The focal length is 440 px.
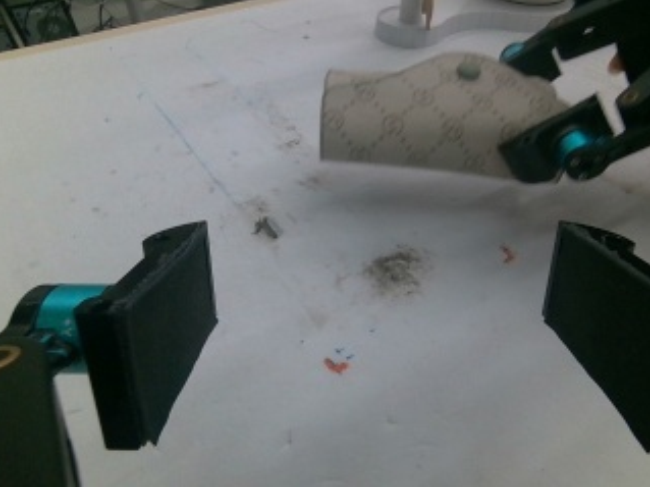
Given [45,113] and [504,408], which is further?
[45,113]

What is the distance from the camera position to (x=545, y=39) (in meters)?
0.21

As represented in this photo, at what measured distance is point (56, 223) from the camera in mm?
225

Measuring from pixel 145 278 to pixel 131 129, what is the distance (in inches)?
9.36

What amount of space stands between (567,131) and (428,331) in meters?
0.10

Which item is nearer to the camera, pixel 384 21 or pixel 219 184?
pixel 219 184

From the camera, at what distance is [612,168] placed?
9.83 inches

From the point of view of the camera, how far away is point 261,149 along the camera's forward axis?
0.27 metres

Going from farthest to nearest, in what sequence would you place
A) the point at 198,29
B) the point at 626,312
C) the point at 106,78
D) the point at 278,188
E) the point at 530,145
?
the point at 198,29 → the point at 106,78 → the point at 278,188 → the point at 530,145 → the point at 626,312

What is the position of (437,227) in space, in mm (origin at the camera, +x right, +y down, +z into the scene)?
(56, -8, 218)

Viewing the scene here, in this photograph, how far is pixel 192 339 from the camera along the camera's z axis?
0.09m

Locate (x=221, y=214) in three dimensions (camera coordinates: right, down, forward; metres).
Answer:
(-0.053, -0.015, 0.227)

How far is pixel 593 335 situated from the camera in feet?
0.28

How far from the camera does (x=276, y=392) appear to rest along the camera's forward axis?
0.531 ft

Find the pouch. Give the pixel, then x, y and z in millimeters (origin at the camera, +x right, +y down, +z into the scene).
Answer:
[428,115], at (45, -56, 190)

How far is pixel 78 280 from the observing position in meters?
0.20

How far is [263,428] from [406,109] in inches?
5.54

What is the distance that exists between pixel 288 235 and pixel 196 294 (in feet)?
0.40
